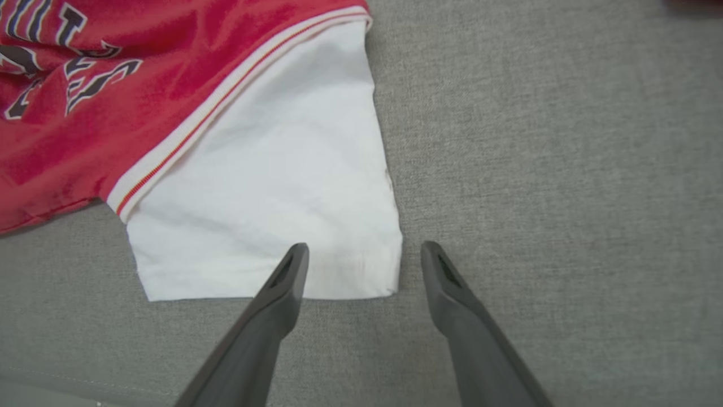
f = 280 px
- Estimate the distance from the camera to the surface at column 378, row 339. Use centimetres.
- 11.2cm from the camera.
- Range to the white sleeve seen at column 270, row 187? Use centimetres.
- Depth: 12.9cm.
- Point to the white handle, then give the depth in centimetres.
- The camera can't see the white handle from here.
